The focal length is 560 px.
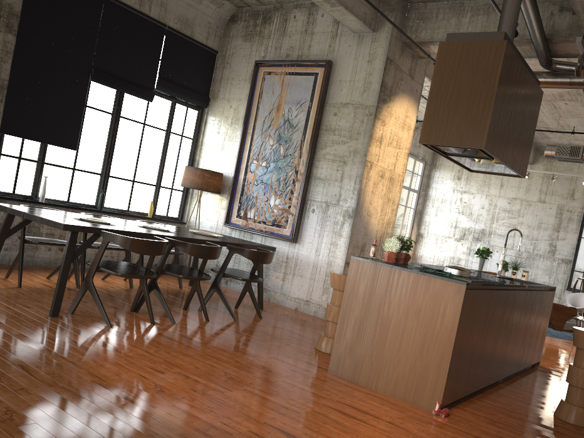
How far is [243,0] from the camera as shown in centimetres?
1039

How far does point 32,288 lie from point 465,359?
5282 mm

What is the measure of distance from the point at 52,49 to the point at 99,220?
3.02 metres

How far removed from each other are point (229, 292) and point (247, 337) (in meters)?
3.17

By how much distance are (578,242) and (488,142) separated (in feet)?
45.2

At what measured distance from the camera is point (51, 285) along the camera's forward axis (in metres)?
7.46

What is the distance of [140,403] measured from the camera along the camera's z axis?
4008mm

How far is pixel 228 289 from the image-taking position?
1013cm

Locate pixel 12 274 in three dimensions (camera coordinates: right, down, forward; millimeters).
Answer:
(-3865, 765, 7698)

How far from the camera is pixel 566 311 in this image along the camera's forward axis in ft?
39.3

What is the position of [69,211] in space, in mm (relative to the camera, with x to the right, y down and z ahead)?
(-3577, -119, 8977)

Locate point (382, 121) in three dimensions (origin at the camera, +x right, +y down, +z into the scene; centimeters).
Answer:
(147, -159, 907)

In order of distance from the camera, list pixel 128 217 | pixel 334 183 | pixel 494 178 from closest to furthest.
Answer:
pixel 334 183
pixel 128 217
pixel 494 178

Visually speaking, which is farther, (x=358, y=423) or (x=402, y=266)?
(x=402, y=266)

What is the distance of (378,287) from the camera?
5592mm

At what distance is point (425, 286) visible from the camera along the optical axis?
5.31 meters

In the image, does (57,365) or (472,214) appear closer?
(57,365)

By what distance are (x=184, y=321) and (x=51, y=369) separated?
2.58 metres

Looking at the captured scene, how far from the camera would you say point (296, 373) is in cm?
554

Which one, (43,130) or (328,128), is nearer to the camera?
(43,130)

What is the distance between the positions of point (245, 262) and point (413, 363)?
521 centimetres

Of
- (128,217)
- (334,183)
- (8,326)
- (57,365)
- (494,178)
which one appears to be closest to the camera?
(57,365)

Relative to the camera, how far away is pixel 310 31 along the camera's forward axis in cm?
977
